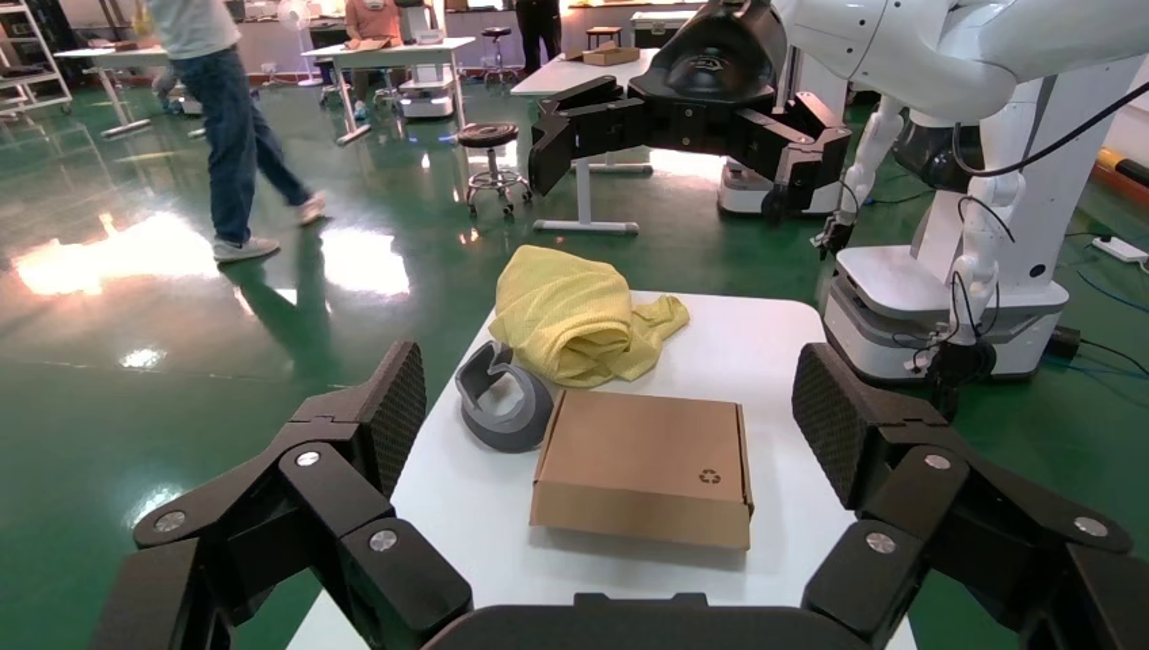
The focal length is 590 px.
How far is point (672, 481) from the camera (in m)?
0.65
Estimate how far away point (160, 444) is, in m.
1.98
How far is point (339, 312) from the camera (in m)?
2.68
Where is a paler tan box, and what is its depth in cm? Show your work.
Pixel: (645, 459)
Opposite edges: (542, 455), (747, 477)
Apparent size = √((747 - 542)² + (477 - 455)²) = 206 px
True size ≈ 23.2 cm
Distance = focal length · true size / apparent size = 590 · 23.2 / 206 = 66.4 cm
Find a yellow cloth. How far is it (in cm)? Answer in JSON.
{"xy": [576, 317], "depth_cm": 94.0}
